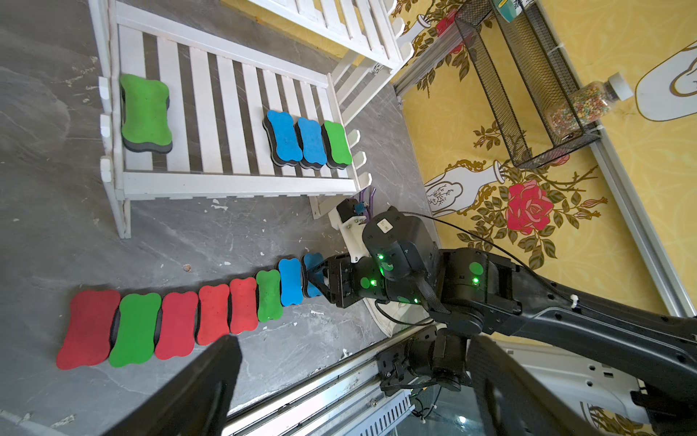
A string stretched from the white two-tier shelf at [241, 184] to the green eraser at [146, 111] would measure 105 millimetres.
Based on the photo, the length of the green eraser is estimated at 72 millimetres.
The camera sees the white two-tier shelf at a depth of 281 millimetres.
